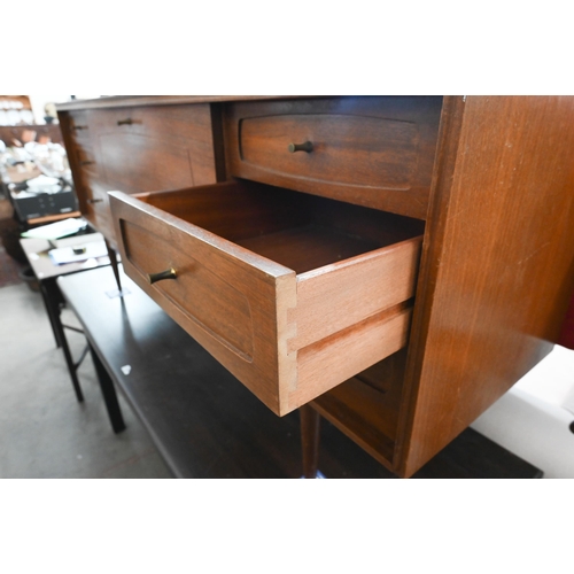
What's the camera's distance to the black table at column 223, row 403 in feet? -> Depth: 4.6 ft.
